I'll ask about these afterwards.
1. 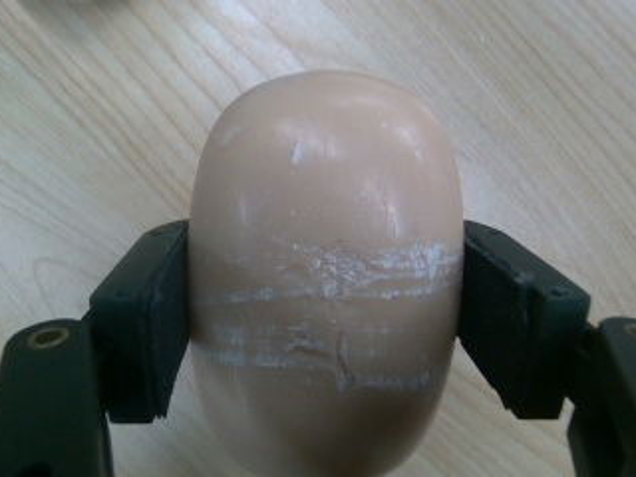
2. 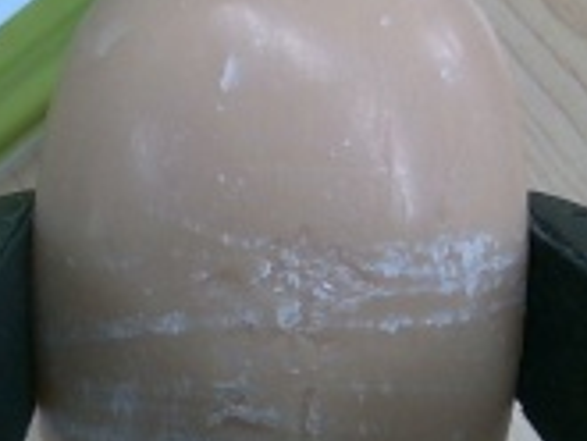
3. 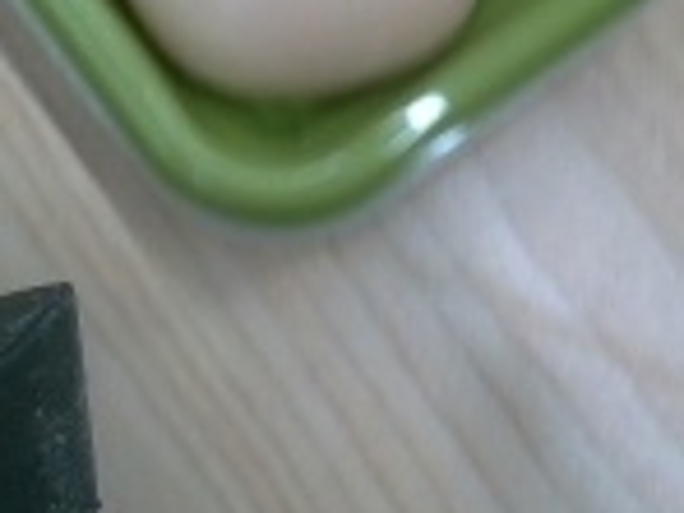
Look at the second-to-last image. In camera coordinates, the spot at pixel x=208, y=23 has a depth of 7.9 cm.
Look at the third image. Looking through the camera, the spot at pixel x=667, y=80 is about 17.3 cm away.
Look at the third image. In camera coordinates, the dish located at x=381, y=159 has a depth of 13.6 cm.
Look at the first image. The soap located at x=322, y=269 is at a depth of 7.9 cm.
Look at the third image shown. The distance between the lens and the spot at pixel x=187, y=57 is 14.4 cm.
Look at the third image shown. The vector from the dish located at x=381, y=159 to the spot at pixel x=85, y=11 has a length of 4.3 cm.
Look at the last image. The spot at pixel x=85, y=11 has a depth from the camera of 13.5 cm.
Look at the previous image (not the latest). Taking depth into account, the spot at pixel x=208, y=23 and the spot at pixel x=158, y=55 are 0.6 cm apart.
